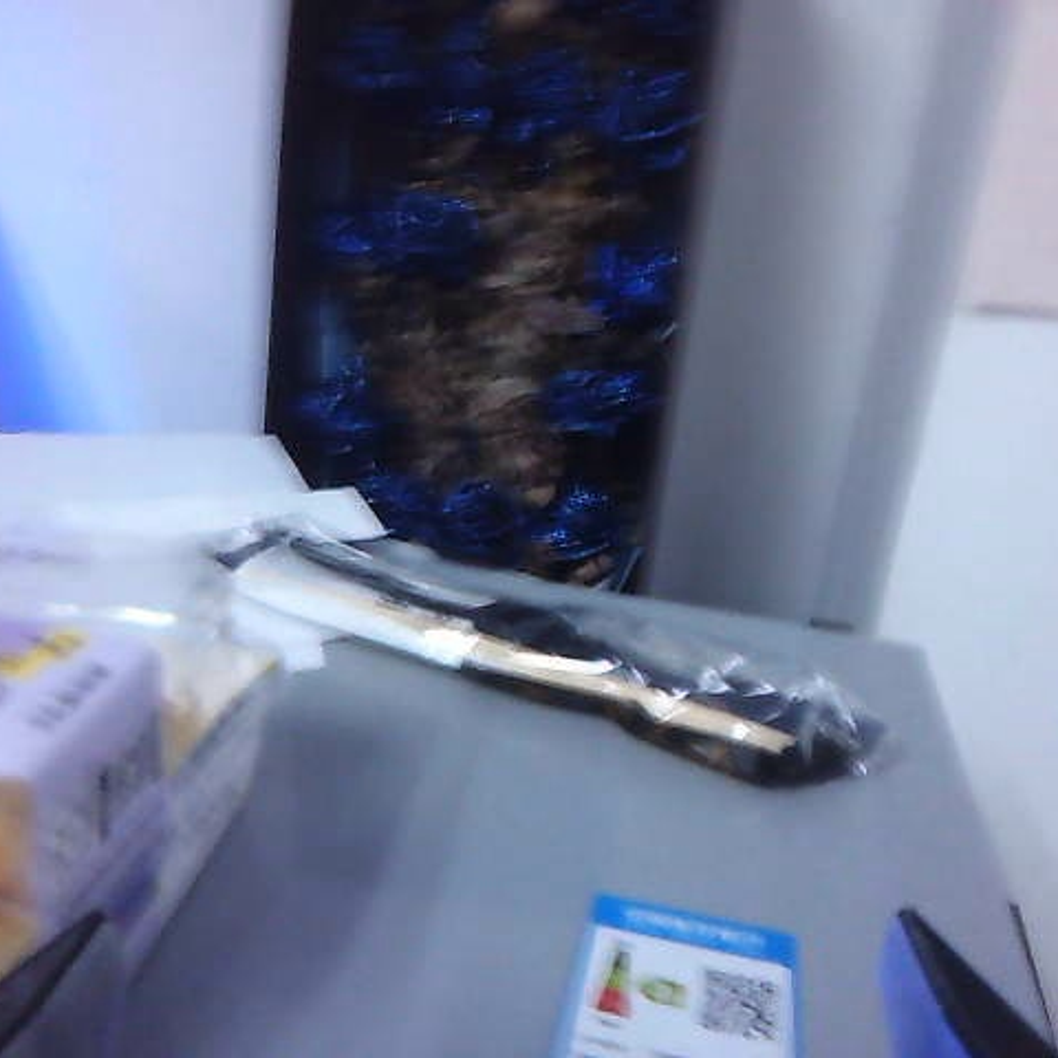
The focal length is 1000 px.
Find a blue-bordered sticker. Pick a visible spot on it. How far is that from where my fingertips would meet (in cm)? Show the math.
Where the fingertips would meet: at (503, 916), depth ~ 9.6 cm
Blue-bordered sticker: at (684, 984), depth ~ 20.7 cm
Forward = object depth - fingertip depth = 20.7 - 9.6 = 11.1 cm
Right of the fingertips ~ 2.7 cm
Down from the fingertips ~ 5.7 cm
Total distance = sqrt(forward**2 + right**2 + down**2) = sqrt(11.1**2 + 2.7**2 + 5.7**2) = 12.8 cm
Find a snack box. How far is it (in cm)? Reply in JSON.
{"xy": [34, 770], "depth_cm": 14.6}
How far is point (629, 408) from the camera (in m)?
0.512
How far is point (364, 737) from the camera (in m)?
0.272
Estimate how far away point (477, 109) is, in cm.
52.7
